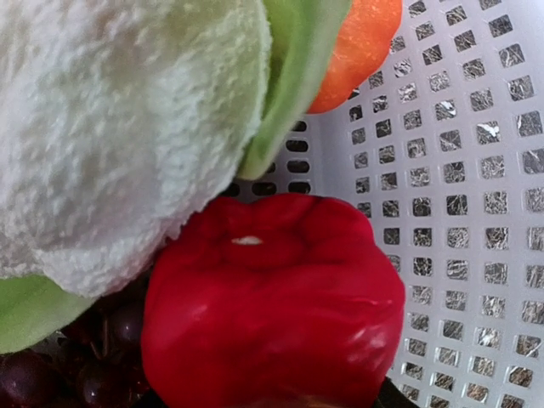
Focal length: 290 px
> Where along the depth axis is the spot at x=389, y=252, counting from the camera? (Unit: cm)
10.3
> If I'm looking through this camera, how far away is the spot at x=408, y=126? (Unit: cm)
9.3
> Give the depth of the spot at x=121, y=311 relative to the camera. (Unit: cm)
9.2
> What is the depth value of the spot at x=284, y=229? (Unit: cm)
7.8
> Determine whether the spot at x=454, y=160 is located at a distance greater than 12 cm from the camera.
no
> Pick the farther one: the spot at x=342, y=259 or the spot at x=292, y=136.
spot at x=292, y=136
